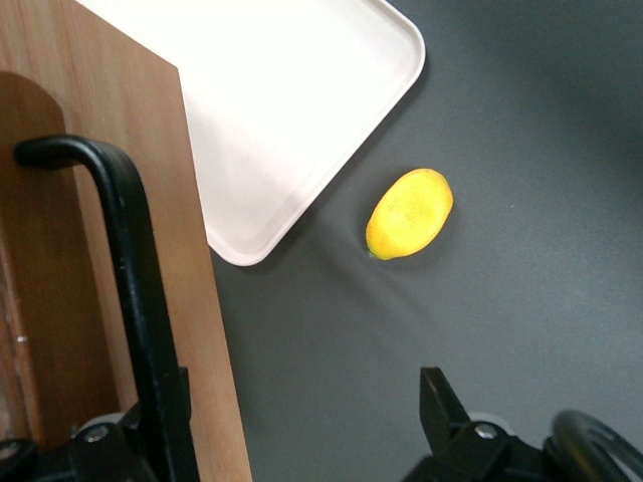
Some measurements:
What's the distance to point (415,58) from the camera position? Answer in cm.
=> 33.0 cm
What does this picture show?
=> A gripper camera looks down on a grey surface with a lemon and a white tray, next to a wooden panel with a black handle.
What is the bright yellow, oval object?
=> It is a lemon.
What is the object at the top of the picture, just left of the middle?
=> It is a white tray with rounded corners.
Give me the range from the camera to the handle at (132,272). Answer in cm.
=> 10.8 cm
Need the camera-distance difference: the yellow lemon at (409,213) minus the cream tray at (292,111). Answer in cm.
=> -5.1 cm
